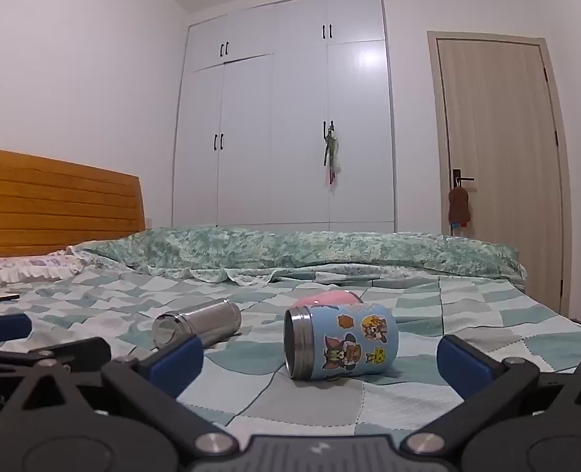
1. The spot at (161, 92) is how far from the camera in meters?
2.72 meters
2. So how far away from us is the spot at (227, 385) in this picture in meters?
0.35 meters
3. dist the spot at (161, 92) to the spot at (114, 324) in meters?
2.66 meters
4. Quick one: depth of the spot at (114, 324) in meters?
0.57 meters
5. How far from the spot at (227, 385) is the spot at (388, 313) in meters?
0.19 meters
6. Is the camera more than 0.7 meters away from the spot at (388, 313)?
no
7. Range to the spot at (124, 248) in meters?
1.56 meters
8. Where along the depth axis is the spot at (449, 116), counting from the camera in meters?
2.18 meters
